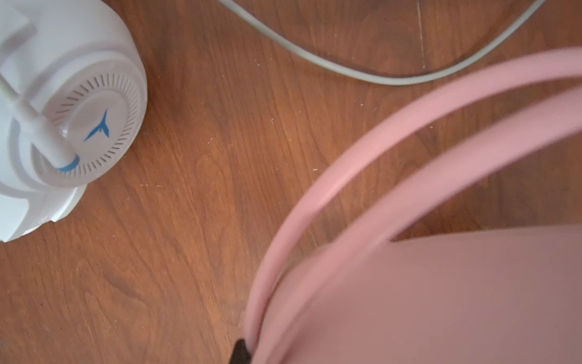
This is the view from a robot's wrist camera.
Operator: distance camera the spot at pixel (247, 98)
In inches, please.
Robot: Around 7.1 in.
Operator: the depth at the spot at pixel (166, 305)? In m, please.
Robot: That's 0.197 m.
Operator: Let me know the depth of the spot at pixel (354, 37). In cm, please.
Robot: It's 18.0 cm away.
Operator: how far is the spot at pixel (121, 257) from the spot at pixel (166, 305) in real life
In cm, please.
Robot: Close to 4.9 cm.
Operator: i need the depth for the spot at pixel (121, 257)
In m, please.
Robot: Looks like 0.190 m.
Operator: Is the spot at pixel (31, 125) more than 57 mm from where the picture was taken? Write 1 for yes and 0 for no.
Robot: 1
